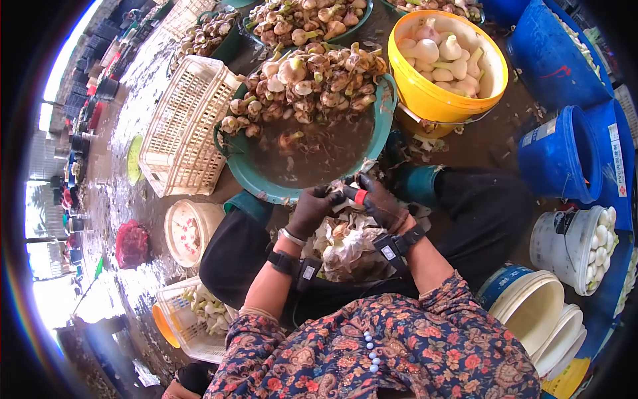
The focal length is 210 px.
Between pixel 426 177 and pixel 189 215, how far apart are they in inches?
35.81

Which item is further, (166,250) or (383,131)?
(166,250)

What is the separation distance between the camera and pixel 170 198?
37.10 inches

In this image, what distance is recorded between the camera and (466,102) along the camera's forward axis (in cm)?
33.0

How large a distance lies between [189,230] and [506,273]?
121.8 centimetres

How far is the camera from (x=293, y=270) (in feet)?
1.18

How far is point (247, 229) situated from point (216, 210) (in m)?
0.32

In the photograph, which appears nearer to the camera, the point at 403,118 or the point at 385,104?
the point at 385,104

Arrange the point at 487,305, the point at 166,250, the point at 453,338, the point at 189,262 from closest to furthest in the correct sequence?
the point at 453,338 < the point at 487,305 < the point at 189,262 < the point at 166,250

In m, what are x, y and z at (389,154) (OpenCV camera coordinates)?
(0.174, -0.158, 0.651)

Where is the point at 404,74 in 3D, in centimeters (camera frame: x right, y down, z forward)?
(14.8, -27.7, 36.5)

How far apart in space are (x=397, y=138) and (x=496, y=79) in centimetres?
37.8

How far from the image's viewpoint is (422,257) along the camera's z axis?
1.086 feet

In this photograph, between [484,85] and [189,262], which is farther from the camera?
[189,262]

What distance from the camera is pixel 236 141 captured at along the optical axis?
2.073 ft

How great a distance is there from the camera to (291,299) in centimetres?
37.0

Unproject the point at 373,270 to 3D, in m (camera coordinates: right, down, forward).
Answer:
(0.110, 0.202, 0.577)

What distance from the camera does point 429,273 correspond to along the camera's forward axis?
0.32 metres

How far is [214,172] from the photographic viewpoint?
2.528 feet

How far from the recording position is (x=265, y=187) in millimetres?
603

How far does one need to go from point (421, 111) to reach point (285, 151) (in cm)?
43.7

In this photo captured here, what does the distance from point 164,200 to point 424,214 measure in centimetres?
139.9

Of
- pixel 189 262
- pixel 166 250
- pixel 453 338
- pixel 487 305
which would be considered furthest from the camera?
pixel 166 250
